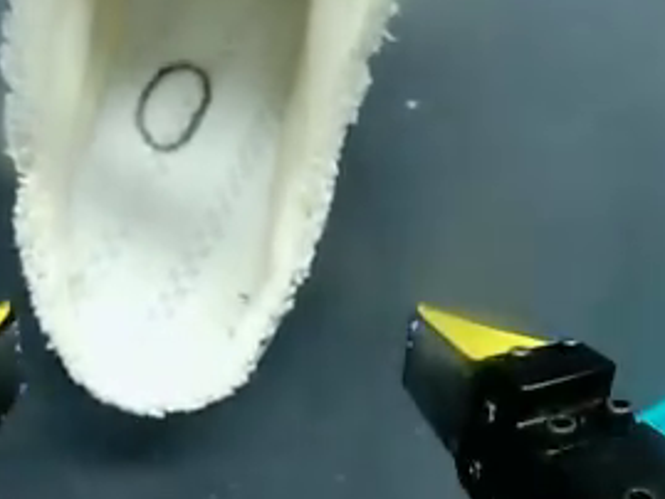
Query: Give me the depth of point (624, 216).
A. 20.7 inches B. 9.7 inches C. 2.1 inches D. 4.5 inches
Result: B
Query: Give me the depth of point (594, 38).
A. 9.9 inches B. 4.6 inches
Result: A
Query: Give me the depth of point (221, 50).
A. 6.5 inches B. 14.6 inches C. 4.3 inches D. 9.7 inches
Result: A
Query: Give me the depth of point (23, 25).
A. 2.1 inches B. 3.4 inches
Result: B
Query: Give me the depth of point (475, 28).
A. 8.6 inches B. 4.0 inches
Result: A
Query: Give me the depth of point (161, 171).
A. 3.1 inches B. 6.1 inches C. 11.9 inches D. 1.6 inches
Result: B
